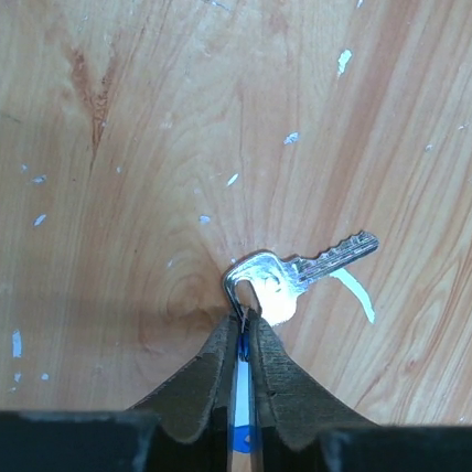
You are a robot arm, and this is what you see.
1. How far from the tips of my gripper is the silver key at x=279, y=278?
My estimate: 19 millimetres.
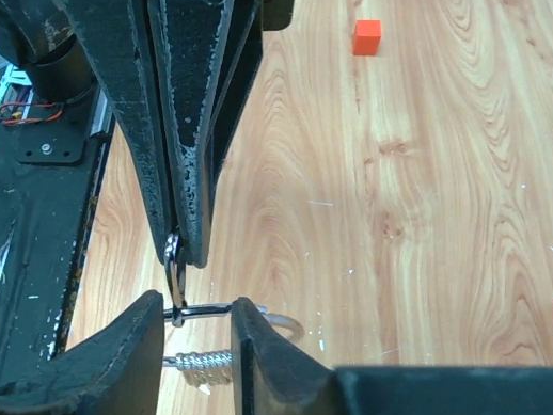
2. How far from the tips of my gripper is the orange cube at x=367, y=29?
My estimate: 449 millimetres.
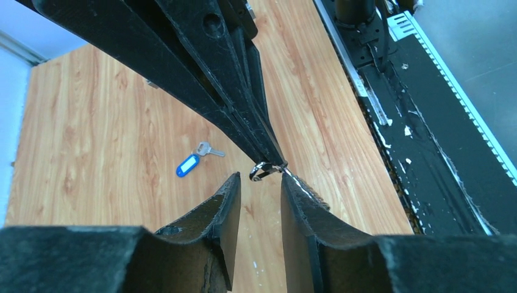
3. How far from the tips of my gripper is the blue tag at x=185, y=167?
My estimate: 321 millimetres.
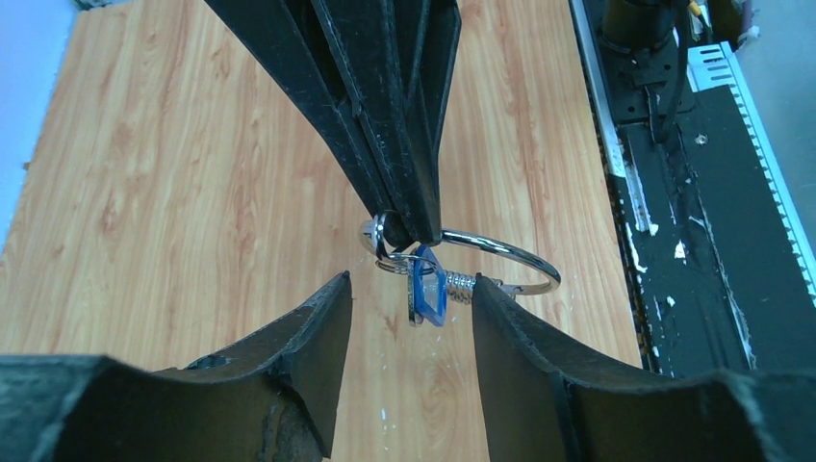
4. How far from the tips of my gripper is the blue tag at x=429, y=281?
My estimate: 17 millimetres.
